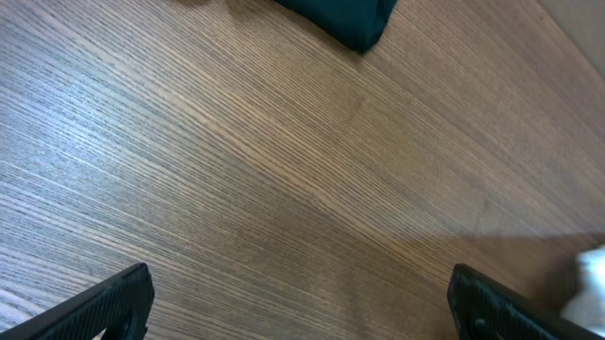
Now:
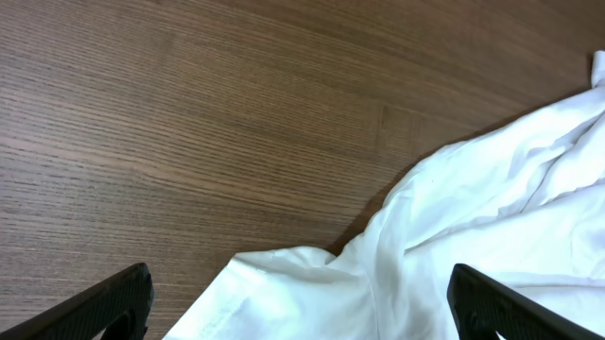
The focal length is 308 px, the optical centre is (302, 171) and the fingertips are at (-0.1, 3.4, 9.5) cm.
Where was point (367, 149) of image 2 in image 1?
[468, 231]
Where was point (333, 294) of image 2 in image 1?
out of view
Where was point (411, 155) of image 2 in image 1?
[496, 246]
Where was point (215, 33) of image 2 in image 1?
[389, 106]
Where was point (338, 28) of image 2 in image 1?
[468, 127]
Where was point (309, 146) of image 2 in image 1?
[431, 215]
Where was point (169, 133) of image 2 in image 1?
[343, 174]
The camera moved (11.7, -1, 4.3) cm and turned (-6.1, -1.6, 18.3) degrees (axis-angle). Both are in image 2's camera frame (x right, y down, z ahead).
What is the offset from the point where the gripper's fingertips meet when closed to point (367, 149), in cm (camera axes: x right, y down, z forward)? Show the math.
Same point in image 1: (468, 231)
Lens distortion: small
Corrected for the turn = (468, 231) rotated by (6.1, 1.6, -18.3) degrees = (484, 142)
Disparity in x = 484 - 367 = 117 px
Pixels from centre = 484 - 302 = 182 px
Depth = (focal length * move right - pixels from centre * move ahead) / disparity = (308 * 11.7 - 182 * 4.3) / 117 = (3603.6 - 782.6) / 117 = 2821 / 117 = 24.1 cm
Right of the camera = (x - centre x) * depth / focal length = (367 - 302) * 24.1 / 308 = 5.1 cm
Down from the camera = (y - centre y) * depth / focal length = (149 - 171) * 24.1 / 308 = -1.7 cm
From the fingertips = (right, down, depth) - fingertips = (5.1, -1.7, 24.1) - (-0.1, 3.4, 9.5) = (5.2, -5.1, 14.6) cm
Would closing now pinch that exact spot? no
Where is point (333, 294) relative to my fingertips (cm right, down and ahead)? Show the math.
Same point in image 1: out of view, so can't triangulate
Estimated depth: about 20.4 cm
Right of the camera = (x - centre x) * depth / focal length = (333 - 302) * 20.4 / 308 = 2.1 cm
Down from the camera = (y - centre y) * depth / focal length = (294 - 171) * 20.4 / 308 = 8.1 cm
From the fingertips = (right, down, depth) - fingertips = (2.1, 8.1, 20.4) - (-0.1, 3.4, 9.5) = (2.2, 4.7, 10.9) cm
Would closing now pinch that exact spot? no
